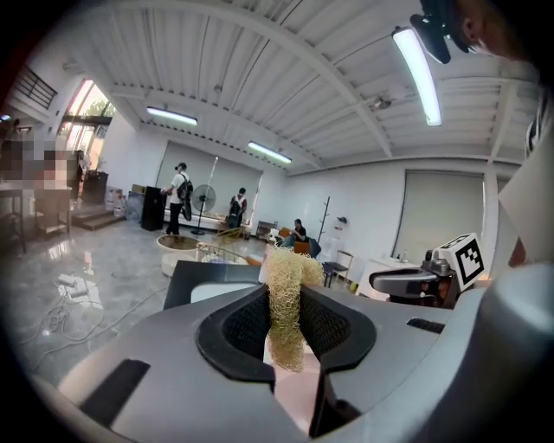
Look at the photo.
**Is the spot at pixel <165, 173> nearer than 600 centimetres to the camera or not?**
yes

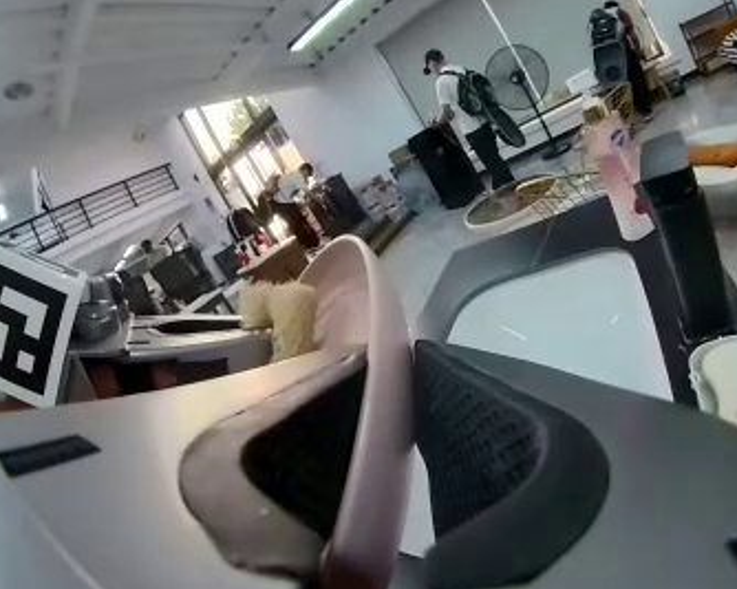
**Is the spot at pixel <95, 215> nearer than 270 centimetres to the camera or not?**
no

